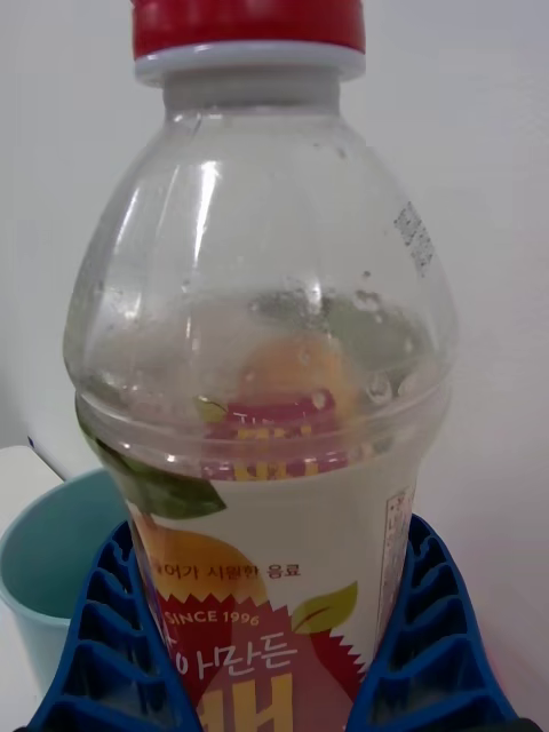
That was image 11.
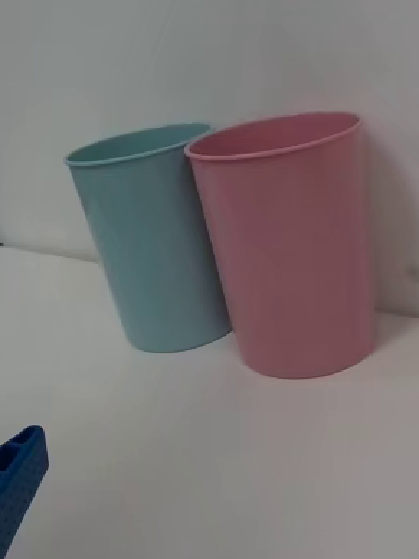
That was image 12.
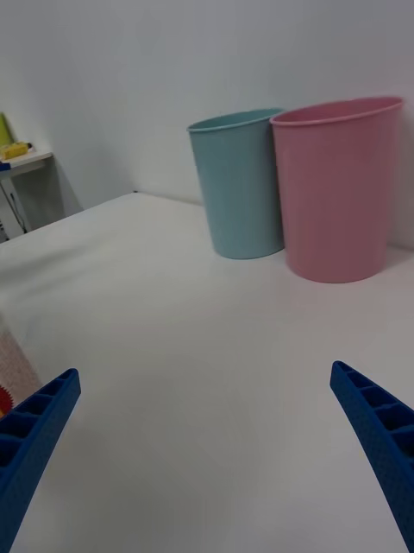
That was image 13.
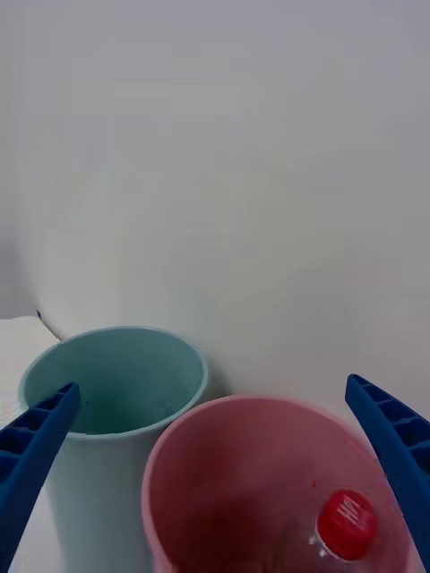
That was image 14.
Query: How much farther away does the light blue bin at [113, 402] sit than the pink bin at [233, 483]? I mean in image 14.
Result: Roughly 105 millimeters farther from the camera.
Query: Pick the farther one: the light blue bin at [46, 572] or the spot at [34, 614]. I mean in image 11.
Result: The light blue bin at [46, 572] is further away.
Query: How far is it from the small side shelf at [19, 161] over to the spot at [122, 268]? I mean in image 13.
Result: The distance is about 1394 millimeters.
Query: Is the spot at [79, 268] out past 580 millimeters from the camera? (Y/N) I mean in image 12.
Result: Y
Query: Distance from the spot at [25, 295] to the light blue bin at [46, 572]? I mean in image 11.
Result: Close to 429 millimeters.
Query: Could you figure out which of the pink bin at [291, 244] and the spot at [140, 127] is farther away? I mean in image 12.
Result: I'd go with the spot at [140, 127].
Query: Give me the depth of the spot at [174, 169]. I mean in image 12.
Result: The spot at [174, 169] sits about 553 millimeters away.
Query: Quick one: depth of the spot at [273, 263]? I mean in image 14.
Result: Approximately 286 millimeters.
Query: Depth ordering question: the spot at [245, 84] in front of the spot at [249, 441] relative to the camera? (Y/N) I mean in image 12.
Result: N
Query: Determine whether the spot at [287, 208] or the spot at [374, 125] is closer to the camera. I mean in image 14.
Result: The spot at [374, 125] is closest.
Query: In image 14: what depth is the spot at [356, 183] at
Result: The camera is 221 millimeters from the spot at [356, 183].
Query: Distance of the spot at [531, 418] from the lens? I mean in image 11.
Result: 196 millimeters.
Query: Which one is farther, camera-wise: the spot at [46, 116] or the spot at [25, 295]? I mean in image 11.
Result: The spot at [25, 295], it's more distant.
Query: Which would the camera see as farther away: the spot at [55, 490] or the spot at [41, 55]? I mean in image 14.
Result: the spot at [41, 55]
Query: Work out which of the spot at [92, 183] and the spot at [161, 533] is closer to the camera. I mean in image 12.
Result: the spot at [161, 533]
